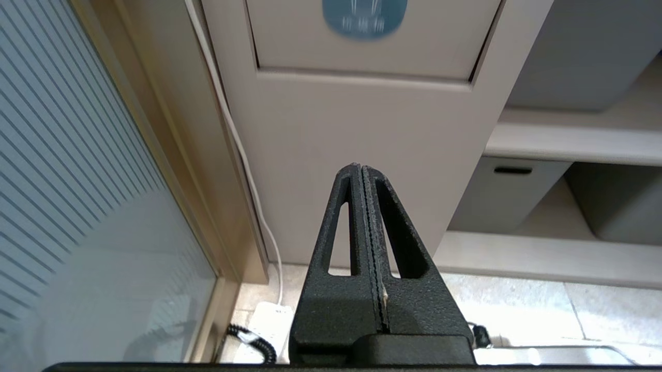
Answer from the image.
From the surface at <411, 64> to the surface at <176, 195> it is 0.390 meters.
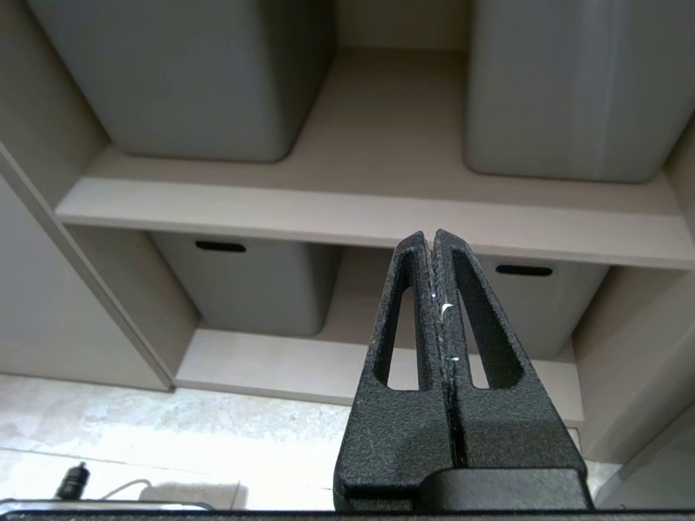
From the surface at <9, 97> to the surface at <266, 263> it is 0.356 meters.
